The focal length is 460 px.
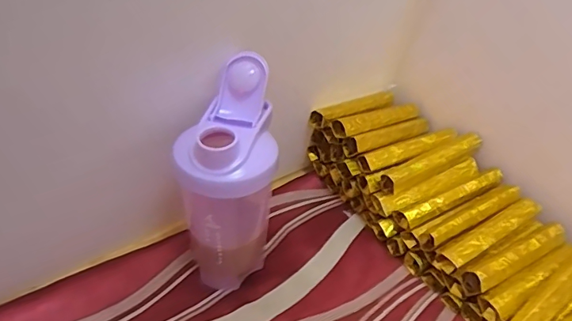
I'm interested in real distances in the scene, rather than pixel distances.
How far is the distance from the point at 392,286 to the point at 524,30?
34.5 cm

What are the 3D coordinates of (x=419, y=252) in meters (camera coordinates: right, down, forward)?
(0.137, 0.095, 0.475)

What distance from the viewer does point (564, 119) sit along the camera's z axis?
24.01 inches

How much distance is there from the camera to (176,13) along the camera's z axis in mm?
374

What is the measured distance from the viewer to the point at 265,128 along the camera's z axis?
40.0 centimetres

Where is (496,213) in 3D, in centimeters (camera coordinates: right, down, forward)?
(21.8, 5.4, 48.0)

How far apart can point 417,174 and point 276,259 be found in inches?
6.95

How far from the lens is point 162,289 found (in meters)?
0.450

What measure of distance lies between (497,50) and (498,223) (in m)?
0.236

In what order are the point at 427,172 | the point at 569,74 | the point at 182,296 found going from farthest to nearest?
the point at 569,74
the point at 427,172
the point at 182,296

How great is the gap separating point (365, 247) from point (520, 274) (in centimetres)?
15.3

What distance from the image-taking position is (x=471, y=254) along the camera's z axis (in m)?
0.438

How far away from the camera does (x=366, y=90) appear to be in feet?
2.041

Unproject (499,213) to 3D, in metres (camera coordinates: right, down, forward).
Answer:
(0.221, 0.055, 0.480)

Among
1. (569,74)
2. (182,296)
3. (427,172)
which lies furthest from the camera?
(569,74)

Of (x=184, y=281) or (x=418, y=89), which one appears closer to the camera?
(x=184, y=281)

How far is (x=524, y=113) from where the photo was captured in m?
0.612

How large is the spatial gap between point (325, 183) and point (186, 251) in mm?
194

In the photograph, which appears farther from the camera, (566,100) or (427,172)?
(566,100)

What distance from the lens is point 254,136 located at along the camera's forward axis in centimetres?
38.2

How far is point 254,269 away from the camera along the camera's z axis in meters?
0.473

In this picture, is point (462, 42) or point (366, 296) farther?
point (462, 42)

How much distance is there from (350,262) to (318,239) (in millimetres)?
43
